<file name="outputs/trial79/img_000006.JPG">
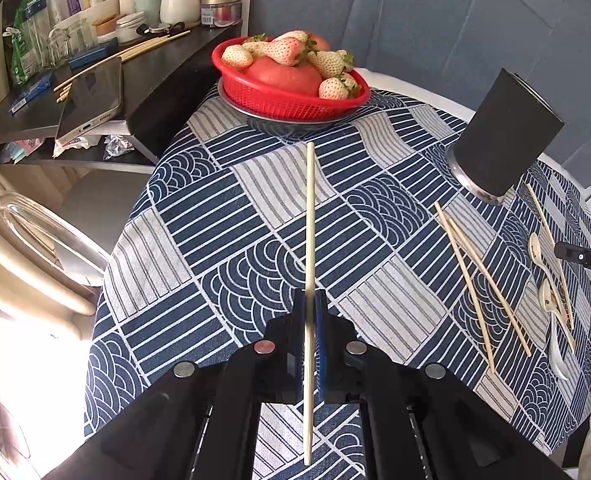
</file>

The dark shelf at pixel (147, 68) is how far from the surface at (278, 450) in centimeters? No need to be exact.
about 40 centimeters
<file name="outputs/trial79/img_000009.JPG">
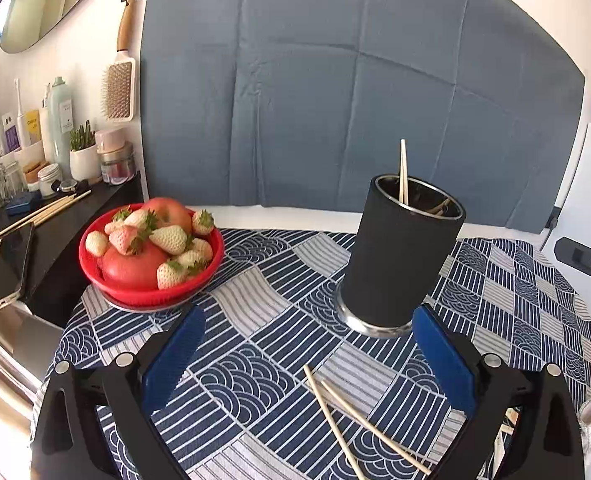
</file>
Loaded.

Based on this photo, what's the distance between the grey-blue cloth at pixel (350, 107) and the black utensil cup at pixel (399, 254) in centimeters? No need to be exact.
about 29 centimeters
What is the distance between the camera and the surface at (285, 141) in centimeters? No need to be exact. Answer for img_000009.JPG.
about 43 centimeters
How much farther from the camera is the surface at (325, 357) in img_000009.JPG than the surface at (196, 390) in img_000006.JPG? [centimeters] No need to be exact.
19 centimeters
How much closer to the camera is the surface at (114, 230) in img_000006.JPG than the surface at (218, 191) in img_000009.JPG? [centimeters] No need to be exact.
15 centimeters
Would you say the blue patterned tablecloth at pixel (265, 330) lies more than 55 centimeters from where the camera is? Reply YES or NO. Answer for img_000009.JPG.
NO
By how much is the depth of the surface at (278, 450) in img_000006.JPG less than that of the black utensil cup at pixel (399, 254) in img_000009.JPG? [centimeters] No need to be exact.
10 centimeters
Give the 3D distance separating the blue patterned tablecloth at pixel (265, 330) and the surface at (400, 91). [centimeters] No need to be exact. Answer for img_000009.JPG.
about 44 centimeters
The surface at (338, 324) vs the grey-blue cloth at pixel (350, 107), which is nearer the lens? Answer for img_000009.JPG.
the surface at (338, 324)
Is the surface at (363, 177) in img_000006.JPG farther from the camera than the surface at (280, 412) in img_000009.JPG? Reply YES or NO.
YES
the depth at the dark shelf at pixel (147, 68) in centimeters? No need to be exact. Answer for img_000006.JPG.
about 22 centimeters
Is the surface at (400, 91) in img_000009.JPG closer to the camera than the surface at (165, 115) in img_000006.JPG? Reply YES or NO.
NO
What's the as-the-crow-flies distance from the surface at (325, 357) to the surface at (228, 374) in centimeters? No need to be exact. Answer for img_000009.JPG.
about 10 centimeters
